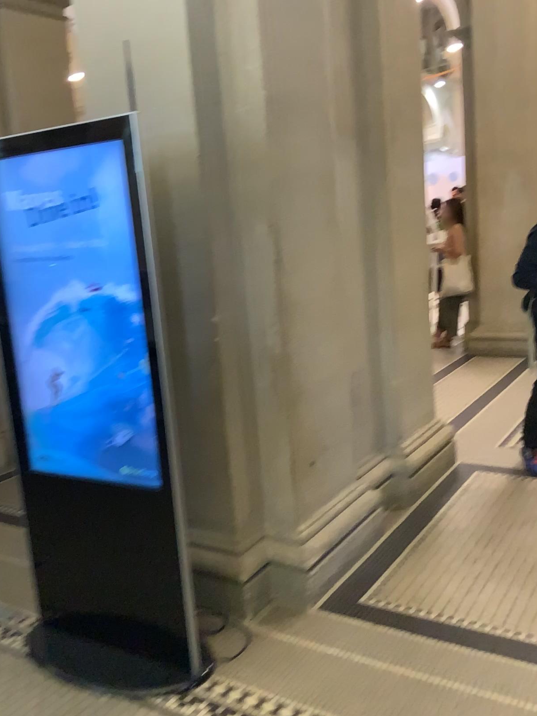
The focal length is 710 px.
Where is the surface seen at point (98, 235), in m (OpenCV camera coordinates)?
(-0.53, -0.38, 2.22)

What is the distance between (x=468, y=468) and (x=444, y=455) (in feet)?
0.50

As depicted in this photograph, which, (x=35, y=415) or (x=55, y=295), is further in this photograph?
(x=35, y=415)

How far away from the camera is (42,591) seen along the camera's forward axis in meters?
2.71

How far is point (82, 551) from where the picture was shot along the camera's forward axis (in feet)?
8.36

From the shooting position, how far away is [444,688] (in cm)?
223

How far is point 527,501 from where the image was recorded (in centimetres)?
353

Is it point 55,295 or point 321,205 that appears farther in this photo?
point 321,205

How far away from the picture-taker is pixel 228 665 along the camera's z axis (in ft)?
8.00

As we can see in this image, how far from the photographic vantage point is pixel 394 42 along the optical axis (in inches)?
137

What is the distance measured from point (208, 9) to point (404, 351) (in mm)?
2040

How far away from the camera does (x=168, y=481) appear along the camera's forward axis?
2.31 m

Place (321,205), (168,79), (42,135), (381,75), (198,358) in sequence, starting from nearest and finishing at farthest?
(42,135), (168,79), (198,358), (321,205), (381,75)

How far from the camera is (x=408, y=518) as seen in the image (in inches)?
136

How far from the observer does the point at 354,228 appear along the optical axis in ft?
10.9

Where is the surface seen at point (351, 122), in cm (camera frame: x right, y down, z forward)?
(38, -108, 325)

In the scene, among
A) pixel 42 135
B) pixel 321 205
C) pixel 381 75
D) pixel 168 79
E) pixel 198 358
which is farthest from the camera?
pixel 381 75

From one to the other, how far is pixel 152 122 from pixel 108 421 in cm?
108

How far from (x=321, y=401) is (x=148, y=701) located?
1.30 m

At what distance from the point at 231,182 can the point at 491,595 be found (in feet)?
6.09

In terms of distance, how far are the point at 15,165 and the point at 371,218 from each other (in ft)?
5.81

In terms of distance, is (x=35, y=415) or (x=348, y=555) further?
(x=348, y=555)

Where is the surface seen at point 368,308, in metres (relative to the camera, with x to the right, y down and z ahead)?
(0.50, -0.25, 3.55)
